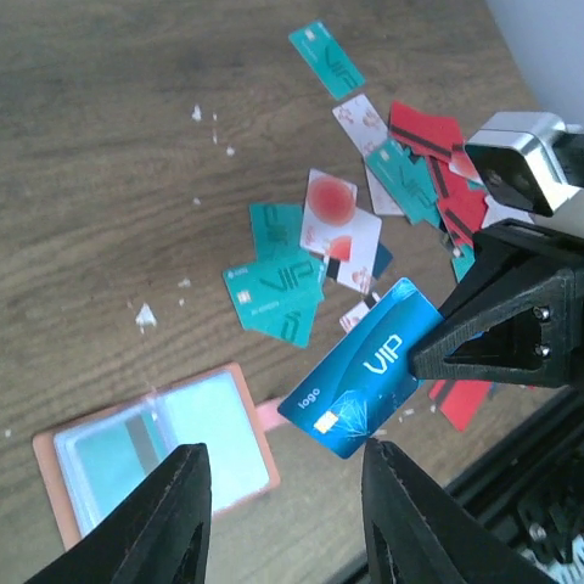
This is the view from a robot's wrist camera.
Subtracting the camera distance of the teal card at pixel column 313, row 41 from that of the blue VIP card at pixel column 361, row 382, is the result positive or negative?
Negative
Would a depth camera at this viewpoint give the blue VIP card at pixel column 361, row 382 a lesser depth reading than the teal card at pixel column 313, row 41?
Yes
